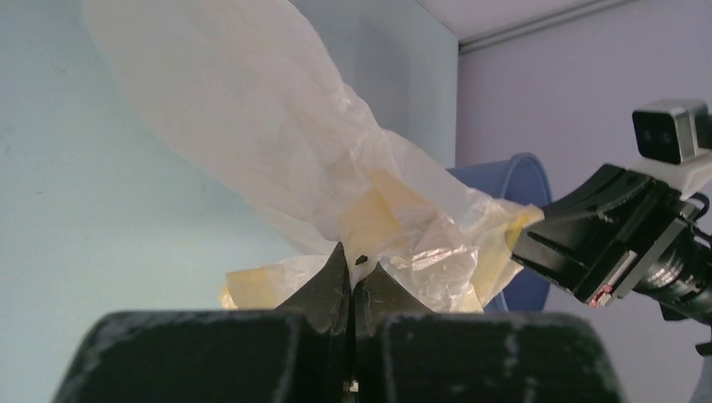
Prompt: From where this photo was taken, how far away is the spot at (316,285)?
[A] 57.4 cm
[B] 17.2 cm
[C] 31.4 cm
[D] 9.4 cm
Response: [D] 9.4 cm

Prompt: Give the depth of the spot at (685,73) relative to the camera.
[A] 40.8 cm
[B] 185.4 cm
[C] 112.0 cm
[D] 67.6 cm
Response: [D] 67.6 cm

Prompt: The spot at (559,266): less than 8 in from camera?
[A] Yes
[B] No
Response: [B] No

